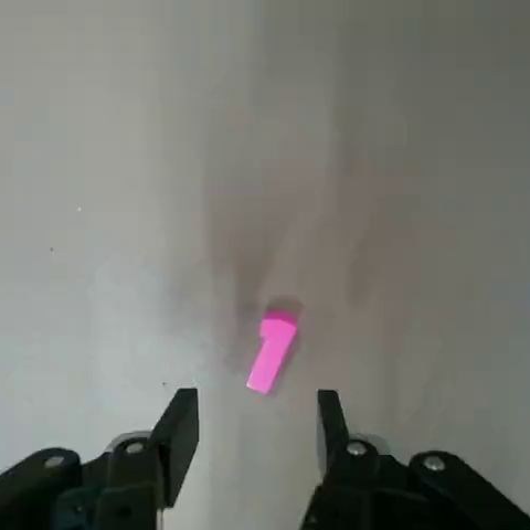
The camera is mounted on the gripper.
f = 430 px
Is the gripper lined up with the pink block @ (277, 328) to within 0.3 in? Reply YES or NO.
NO
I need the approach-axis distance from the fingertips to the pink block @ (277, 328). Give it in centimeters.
4.0 cm
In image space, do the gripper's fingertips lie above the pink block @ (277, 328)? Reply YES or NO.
NO
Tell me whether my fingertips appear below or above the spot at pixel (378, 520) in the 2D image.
above
